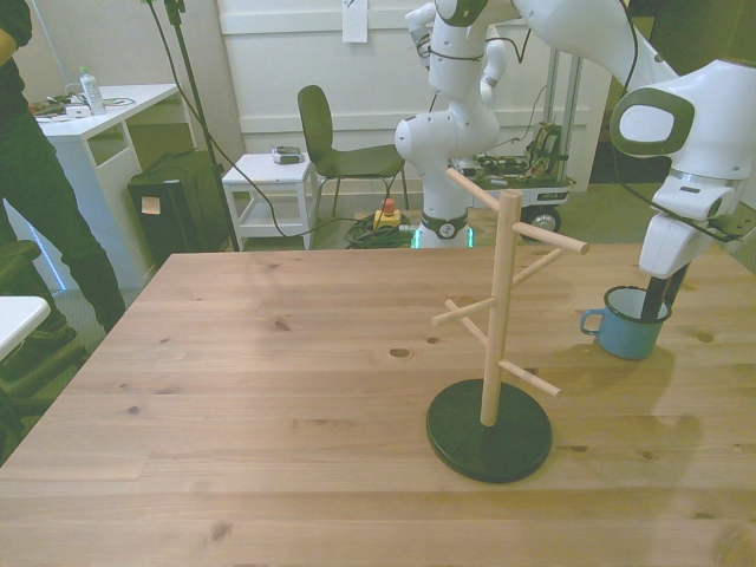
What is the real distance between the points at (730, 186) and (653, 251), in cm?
11.6
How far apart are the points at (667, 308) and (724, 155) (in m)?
0.250
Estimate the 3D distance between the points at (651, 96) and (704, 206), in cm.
16.0
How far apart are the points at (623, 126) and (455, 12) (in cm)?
35.5
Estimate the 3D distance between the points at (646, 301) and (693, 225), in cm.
13.8
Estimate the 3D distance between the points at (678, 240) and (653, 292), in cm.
10.5
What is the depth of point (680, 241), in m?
0.556
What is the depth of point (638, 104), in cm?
59.6
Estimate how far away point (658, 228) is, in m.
0.572
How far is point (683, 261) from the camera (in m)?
0.609
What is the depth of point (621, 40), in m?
0.690
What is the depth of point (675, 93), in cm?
57.4
